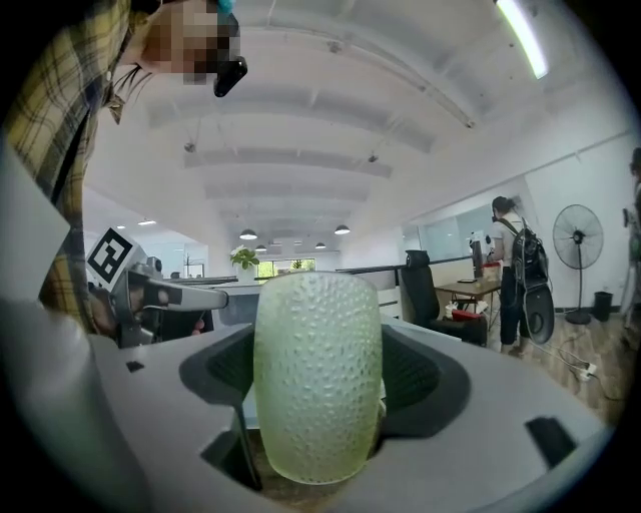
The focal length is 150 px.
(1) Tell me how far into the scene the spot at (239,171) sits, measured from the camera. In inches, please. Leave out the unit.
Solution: 128.7
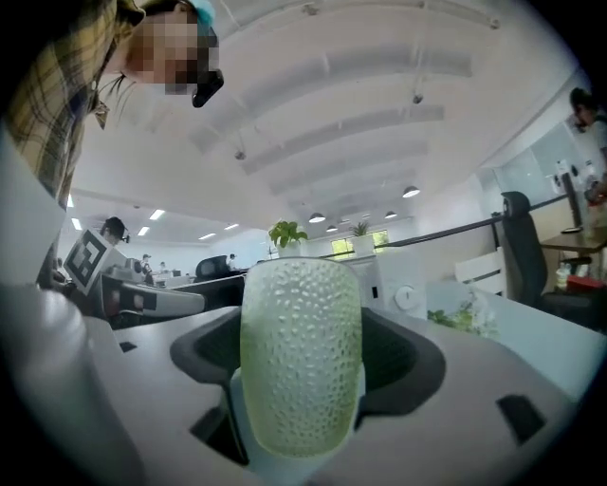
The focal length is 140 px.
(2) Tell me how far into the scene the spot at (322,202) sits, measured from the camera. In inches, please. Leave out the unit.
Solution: 211.6
